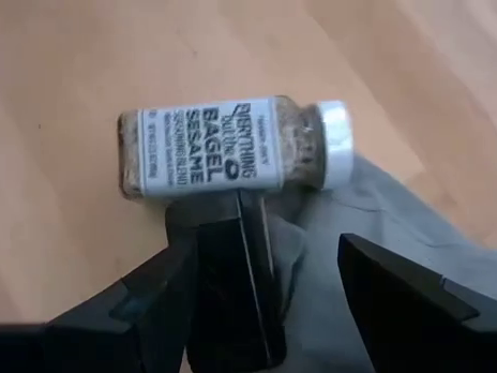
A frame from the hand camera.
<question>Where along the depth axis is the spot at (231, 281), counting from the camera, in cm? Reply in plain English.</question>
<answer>The depth is 11.4 centimetres.</answer>
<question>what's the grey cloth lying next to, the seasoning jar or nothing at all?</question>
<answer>the seasoning jar</answer>
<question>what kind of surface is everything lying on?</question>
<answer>it's a light brown surface that looks like wood.</answer>
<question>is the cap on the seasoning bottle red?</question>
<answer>no, the cap is white</answer>
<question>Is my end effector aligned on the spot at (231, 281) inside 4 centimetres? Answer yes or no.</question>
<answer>yes</answer>
